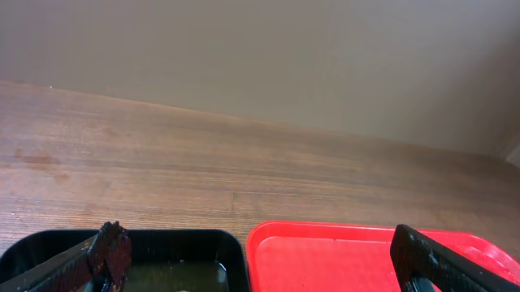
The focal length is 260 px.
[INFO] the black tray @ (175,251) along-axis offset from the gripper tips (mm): 117
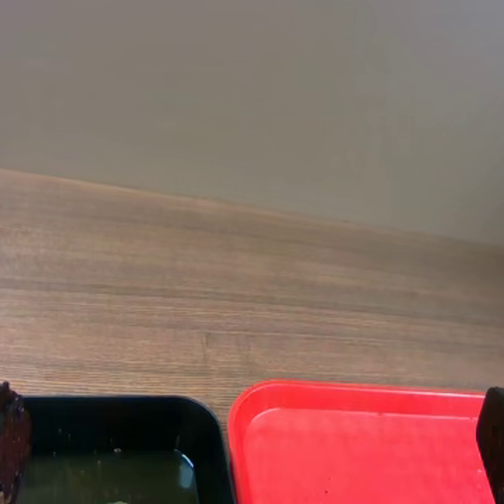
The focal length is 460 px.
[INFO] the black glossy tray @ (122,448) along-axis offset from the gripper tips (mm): 118
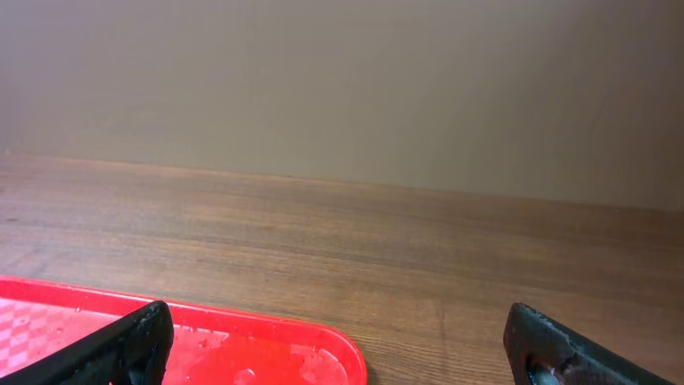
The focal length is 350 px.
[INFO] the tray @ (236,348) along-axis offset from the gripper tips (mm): 142
